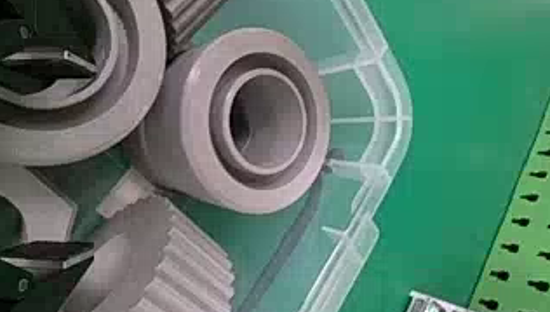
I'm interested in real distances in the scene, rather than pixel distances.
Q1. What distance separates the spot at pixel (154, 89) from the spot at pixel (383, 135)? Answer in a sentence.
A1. That's roughly 12.9 cm.

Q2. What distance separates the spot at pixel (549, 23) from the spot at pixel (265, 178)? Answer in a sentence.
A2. That's roughly 79.6 cm.

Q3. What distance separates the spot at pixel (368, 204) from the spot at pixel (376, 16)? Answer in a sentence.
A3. That's roughly 29.9 cm.

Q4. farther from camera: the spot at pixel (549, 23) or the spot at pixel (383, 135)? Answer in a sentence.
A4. The spot at pixel (549, 23) is further.

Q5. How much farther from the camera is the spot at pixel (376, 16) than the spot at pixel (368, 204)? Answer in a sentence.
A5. The gap is 22.7 cm.

